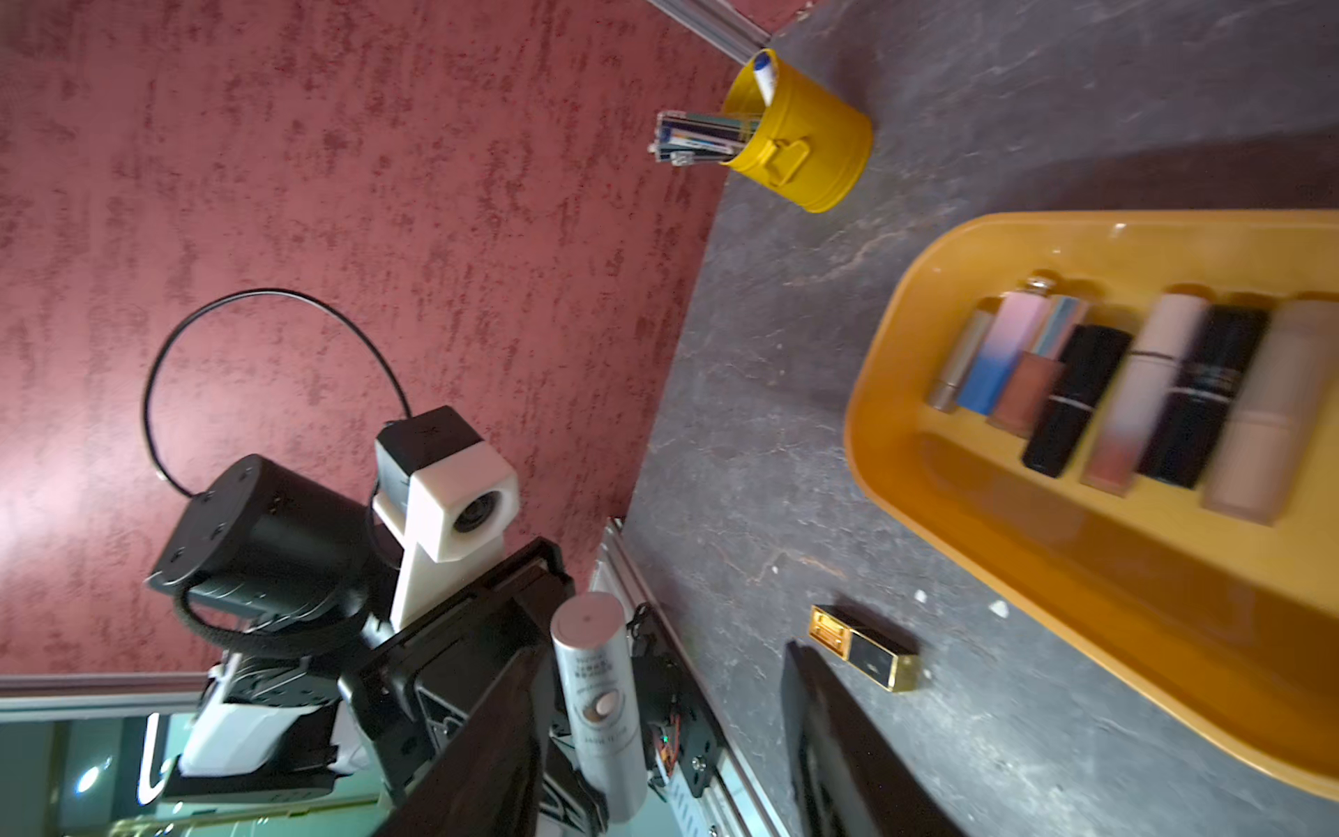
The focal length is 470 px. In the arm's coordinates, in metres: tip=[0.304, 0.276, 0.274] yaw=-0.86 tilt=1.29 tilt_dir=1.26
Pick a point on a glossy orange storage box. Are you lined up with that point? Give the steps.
Glossy orange storage box: at (1192, 597)
Going straight down, the gripper lands at: (1120, 686)
Gap right in the image ≈ 0.015 m
Gap up in the image ≈ 0.033 m
Image right, in the arm's axes = (cos(yaw), sin(yaw)) = (cos(-0.86), sin(-0.86)) = (0.652, -0.758)
Image up, in the arm's axes = (-sin(yaw), cos(yaw)) = (0.758, 0.652)
Move = gap right · image right + gap up · image up = 0.015 · (0.652, -0.758) + 0.033 · (0.758, 0.652) = (0.035, 0.010) m
Target = tip + move = (0.304, 0.276) + (0.035, 0.010) = (0.339, 0.286) m
Distance to move = √(0.035² + 0.010²) = 0.036 m
Lined up (within 0.02 m)? 0.036 ≥ 0.02, so no
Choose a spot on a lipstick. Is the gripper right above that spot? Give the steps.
Lipstick: at (1160, 350)
Going straight down, the gripper lands at: (1120, 686)
Gap right in the image ≈ 0.049 m
Gap up in the image ≈ 0.128 m
Image right, in the arm's axes = (cos(yaw), sin(yaw)) = (cos(-0.86), sin(-0.86)) = (0.652, -0.758)
Image up, in the arm's axes = (-sin(yaw), cos(yaw)) = (0.758, 0.652)
Move = gap right · image right + gap up · image up = 0.049 · (0.652, -0.758) + 0.128 · (0.758, 0.652) = (0.129, 0.046) m
Target = tip + move = (0.304, 0.276) + (0.129, 0.046) = (0.433, 0.322) m
Distance to move = √(0.129² + 0.046²) = 0.137 m
Lined up (within 0.02 m)? 0.137 ≥ 0.02, so no
